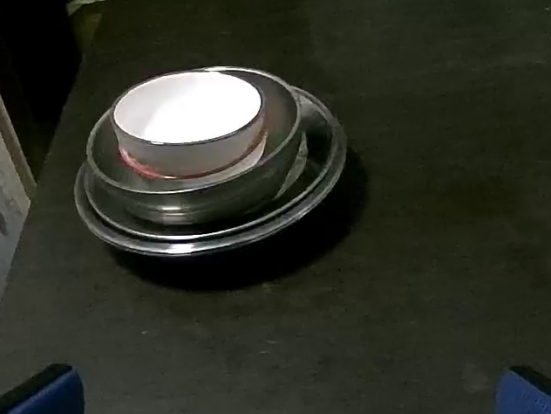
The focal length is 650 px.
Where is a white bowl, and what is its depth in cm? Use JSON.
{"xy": [196, 122], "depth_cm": 33.2}
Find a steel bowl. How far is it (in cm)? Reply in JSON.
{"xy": [230, 193], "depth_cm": 32.1}
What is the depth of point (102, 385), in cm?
29.1
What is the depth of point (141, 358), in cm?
30.2
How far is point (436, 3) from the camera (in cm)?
57.8
